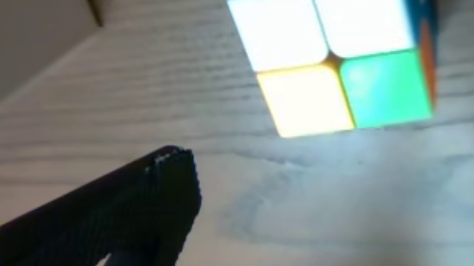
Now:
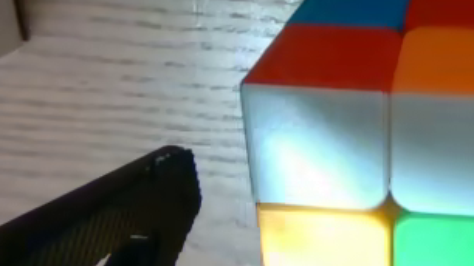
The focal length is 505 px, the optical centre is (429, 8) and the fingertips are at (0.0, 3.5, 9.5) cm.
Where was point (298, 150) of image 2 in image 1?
[269, 33]
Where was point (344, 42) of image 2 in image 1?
out of view
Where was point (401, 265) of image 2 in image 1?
[351, 94]
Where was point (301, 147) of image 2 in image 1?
[270, 31]
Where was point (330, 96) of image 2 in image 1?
out of view
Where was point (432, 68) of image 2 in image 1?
out of view
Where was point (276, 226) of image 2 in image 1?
[271, 85]
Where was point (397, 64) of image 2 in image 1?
out of view
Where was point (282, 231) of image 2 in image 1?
[275, 87]
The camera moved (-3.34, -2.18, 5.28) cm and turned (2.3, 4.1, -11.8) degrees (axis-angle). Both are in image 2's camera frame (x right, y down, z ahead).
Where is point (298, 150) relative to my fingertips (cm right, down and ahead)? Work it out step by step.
In image 1: (269, 33)
Lens distortion: small
Without the rotation = (269, 33) rotated by (-2.3, -4.1, 11.8) degrees = (224, 16)
Disparity in y = 16 - 150 = -134 px
Pixels from centre = 16 - 8 = 8 px
Depth = (focal length * move down - pixels from centre * move ahead) / disparity = (505 * (-2.18) - 8 * 5.28) / (-134) = (-1100.9 - 42.24) / (-134) = -1143.14 / (-134) = 8.5 cm
Right of the camera = (x - centre x) * depth / focal length = (298 - 429) * 8.5 / 505 = -2.2 cm
Down from the camera = (y - centre y) * depth / focal length = (150 - 8) * 8.5 / 505 = 2.4 cm
Offset = (right, down, depth) - fingertips = (-2.2, 2.4, 8.5) - (0.0, 3.5, 9.5) = (-2.2, -1.1, -1.0) cm
Between the fingers? maybe
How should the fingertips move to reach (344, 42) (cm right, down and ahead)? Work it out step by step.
In image 1: out of view, so can't triangulate
Estimated depth ≈ 9.5 cm
Right of the camera = (x - centre x) * depth / focal length = (344 - 429) * 9.5 / 505 = -1.6 cm
Down from the camera = (y - centre y) * depth / focal length = (42 - 8) * 9.5 / 505 = 0.6 cm
Offset = (right, down, depth) - fingertips = (-1.6, 0.6, 9.5) - (0.0, 3.5, 9.5) = (-1.6, -2.9, 0.0) cm
Between the fingers? no
